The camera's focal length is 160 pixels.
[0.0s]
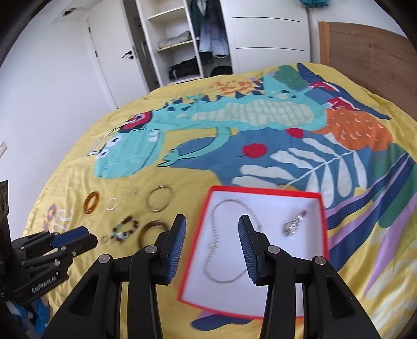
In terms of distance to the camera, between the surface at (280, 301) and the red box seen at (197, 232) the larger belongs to the red box seen at (197, 232).
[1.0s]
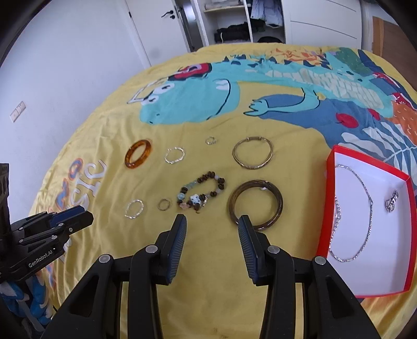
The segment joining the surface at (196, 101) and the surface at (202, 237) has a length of 0.34 meters.
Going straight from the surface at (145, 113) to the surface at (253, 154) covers 0.35 meters.
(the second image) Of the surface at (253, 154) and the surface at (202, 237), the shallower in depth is the surface at (202, 237).
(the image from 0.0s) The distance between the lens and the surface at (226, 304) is 0.19 meters.
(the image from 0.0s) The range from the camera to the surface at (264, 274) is 0.06 meters.
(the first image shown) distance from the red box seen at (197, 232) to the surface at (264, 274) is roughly 0.19 meters
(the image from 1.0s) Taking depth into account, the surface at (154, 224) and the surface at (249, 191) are 0.15 meters apart.
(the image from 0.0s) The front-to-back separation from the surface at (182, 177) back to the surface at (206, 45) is 0.65 meters.
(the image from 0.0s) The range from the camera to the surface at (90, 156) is 0.57 meters.
